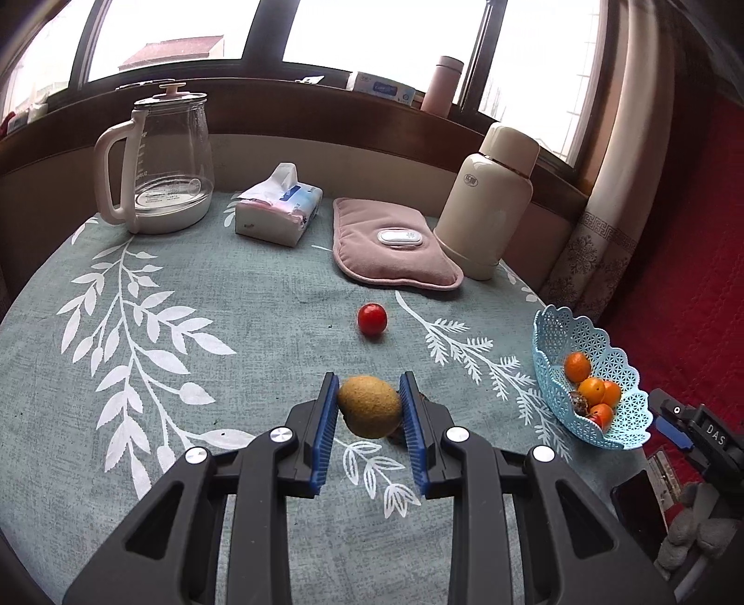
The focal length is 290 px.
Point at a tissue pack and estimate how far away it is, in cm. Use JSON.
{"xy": [278, 212], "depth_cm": 33.2}
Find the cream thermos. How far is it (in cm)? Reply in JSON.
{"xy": [492, 199], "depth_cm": 36.6}
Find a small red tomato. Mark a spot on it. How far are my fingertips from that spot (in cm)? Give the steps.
Where the fingertips would meet: pixel (368, 382), depth ≈ 13.1 cm
Small red tomato: pixel (372, 319), depth ≈ 26.5 cm
Forward = object depth - fingertip depth = 26.5 - 13.1 = 13.4 cm
Right of the fingertips ≈ 0.3 cm
Down from the fingertips ≈ -2.4 cm
Total distance = sqrt(forward^2 + right^2 + down^2) = sqrt(13.4^2 + 0.3^2 + (-2.4)^2) = 13.6 cm
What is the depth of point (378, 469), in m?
0.17
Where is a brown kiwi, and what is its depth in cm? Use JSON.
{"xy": [369, 406], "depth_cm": 10.7}
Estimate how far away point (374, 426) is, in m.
0.11
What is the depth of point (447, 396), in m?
0.24
